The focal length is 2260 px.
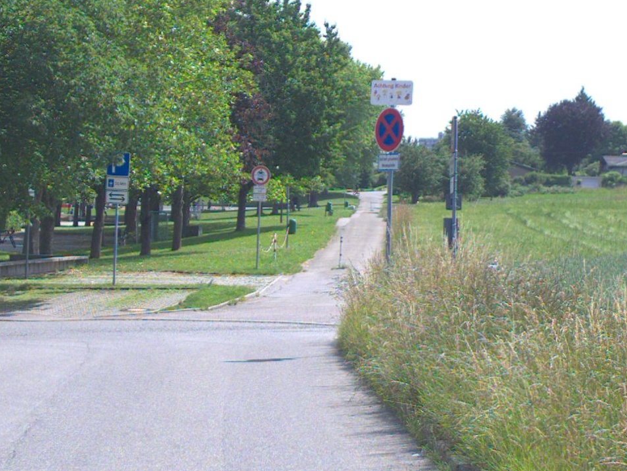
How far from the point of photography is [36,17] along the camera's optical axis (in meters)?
50.9

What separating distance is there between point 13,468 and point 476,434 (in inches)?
142

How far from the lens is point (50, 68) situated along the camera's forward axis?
51.2 m

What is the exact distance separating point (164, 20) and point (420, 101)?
115 feet

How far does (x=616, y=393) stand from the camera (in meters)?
10.5

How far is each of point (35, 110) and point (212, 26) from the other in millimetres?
22269

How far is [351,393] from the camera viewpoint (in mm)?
23188

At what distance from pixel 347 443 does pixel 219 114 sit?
5902 cm

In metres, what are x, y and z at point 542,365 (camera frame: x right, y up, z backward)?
(1.38, -0.78, -13.66)

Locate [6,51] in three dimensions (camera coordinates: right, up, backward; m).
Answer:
(-6.75, 4.00, -49.66)

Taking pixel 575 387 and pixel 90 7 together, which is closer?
pixel 575 387

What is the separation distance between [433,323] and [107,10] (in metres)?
33.8

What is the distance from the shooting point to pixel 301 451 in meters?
17.3

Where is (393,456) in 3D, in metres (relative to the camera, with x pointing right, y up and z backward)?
(0.59, -1.62, -16.70)

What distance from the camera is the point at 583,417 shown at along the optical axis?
10.5m

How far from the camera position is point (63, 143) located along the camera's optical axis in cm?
5349

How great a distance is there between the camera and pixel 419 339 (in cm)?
2057

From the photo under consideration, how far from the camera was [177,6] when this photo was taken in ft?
214

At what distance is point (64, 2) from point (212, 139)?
22638 mm
